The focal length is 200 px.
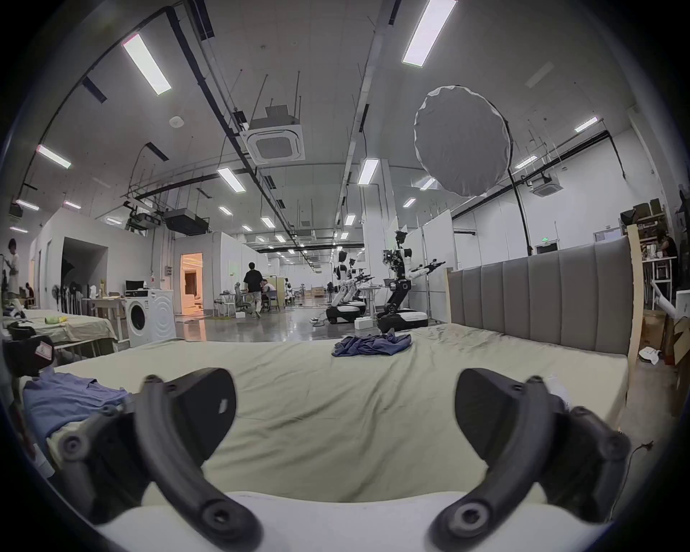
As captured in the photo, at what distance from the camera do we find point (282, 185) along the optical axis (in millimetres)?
7299

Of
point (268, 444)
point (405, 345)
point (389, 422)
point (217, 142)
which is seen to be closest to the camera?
point (268, 444)

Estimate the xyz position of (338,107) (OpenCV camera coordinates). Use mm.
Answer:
(-157, -4199, 3975)

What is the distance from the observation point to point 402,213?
8.54m

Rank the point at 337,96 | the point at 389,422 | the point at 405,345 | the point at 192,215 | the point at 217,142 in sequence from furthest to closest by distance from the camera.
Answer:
the point at 192,215 → the point at 217,142 → the point at 337,96 → the point at 405,345 → the point at 389,422

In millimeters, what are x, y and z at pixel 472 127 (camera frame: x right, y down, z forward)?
(829, -965, 923)

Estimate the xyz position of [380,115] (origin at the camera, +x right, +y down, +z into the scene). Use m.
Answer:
(0.943, -4.255, 4.258)

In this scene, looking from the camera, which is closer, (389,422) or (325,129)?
(389,422)

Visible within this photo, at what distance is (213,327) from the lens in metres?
4.13

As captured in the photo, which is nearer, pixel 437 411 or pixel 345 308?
pixel 437 411

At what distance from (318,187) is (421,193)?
14.254ft

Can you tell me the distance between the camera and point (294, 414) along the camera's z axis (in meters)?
0.39

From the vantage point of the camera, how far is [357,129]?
12.695ft

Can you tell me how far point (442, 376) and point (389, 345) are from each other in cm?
32.0

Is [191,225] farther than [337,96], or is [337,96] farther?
[191,225]

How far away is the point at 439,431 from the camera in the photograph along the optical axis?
28.4 cm

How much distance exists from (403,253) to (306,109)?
4.43 m

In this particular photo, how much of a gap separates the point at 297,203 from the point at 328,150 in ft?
10.01

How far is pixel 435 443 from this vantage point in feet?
0.83

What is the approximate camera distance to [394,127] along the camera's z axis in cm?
472.5

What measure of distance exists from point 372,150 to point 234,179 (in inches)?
173.73

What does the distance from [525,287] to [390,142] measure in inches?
252.81

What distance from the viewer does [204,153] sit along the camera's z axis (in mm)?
4576
